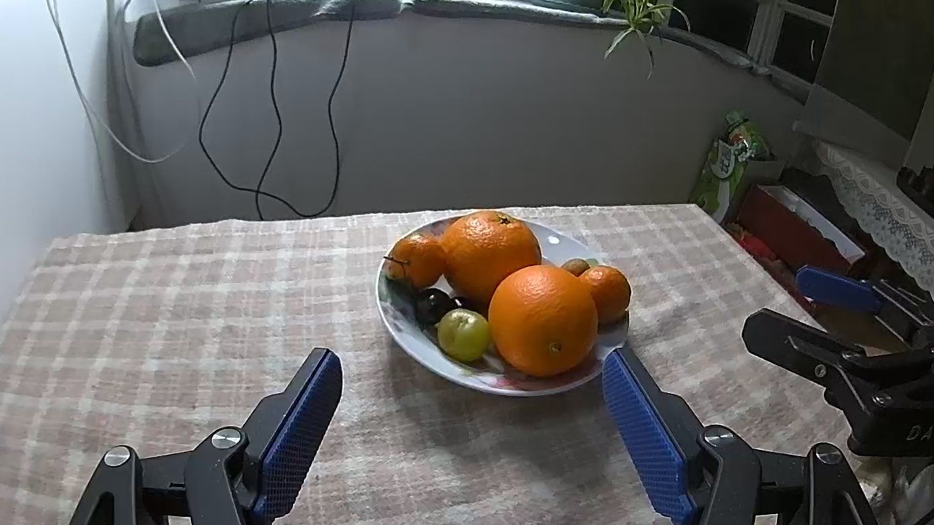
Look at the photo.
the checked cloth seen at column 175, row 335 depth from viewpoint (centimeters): 24.2
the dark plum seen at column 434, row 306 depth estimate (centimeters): 26.6
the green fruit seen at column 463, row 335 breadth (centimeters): 3.5
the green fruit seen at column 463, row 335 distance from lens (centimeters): 24.4
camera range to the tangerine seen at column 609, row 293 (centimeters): 25.7
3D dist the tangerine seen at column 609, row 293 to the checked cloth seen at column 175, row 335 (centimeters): 30.7
